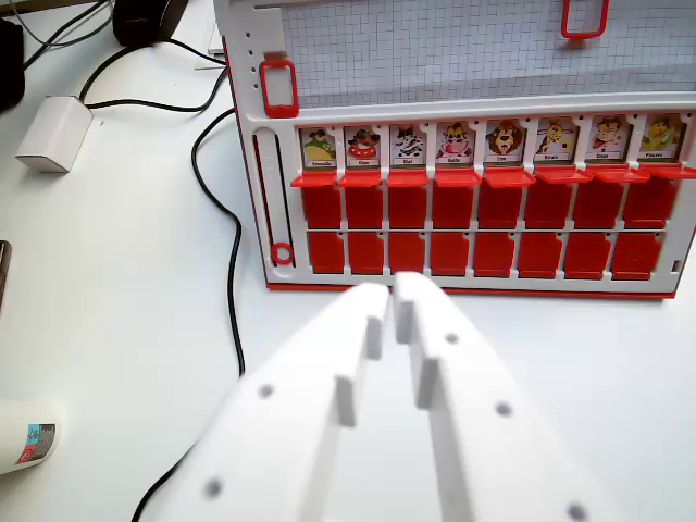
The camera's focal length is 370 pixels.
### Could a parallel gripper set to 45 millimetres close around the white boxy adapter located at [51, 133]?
Nope.

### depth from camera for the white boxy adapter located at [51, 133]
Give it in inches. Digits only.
15.6

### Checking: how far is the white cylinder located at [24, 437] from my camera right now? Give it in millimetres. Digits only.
256

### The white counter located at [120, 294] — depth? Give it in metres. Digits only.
0.332

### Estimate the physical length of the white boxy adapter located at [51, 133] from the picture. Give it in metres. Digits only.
0.091

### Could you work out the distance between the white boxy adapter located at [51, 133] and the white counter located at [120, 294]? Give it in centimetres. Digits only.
20.8

